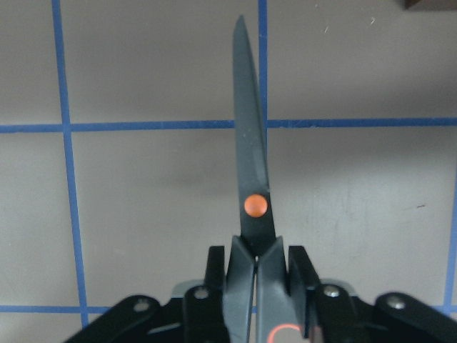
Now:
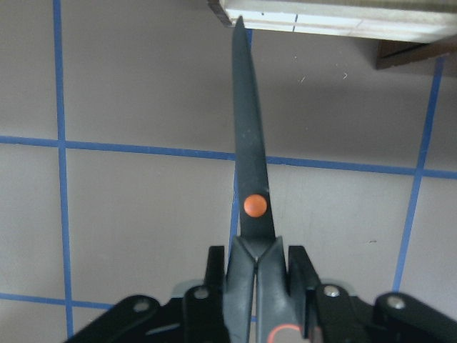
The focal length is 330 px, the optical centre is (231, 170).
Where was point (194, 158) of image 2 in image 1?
[213, 129]
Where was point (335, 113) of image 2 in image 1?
[366, 63]
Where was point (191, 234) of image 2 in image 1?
[216, 217]
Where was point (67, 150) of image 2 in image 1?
[73, 134]
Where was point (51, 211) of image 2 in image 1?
[59, 206]
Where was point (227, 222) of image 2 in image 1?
hidden
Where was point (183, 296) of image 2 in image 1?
on the gripper
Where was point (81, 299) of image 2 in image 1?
[97, 304]
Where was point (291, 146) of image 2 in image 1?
[320, 105]
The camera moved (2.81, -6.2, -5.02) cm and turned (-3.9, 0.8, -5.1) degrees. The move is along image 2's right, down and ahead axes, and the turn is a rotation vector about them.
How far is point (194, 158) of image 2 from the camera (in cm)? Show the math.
Match in image 1: (213, 129)
Lens distortion: small
With the camera's turn undone = (213, 129) rotated by (3.9, -0.8, 5.1) degrees = (213, 104)
Shift in y = 104 - 158 = -54 px
Pixels from centre = 104 - 170 = -66 px
Depth = (focal length · move down - pixels from centre · move ahead) / shift = (330 · (-6.2) - (-66) · (-5.02)) / (-54) = (-2046 - 331.32) / (-54) = -2377.32 / (-54) = 44.0 cm
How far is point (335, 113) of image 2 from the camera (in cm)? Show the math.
Match in image 1: (366, 63)
Lens distortion: small
With the camera's turn undone = (366, 63) rotated by (3.9, -0.8, 5.1) degrees = (374, 51)
Shift in y = 51 - 113 = -62 px
Pixels from centre = 51 - 170 = -119 px
Depth = (focal length · move down - pixels from centre · move ahead) / shift = (330 · (-6.2) - (-119) · (-5.02)) / (-62) = (-2046 - 597.38) / (-62) = -2643.38 / (-62) = 42.6 cm
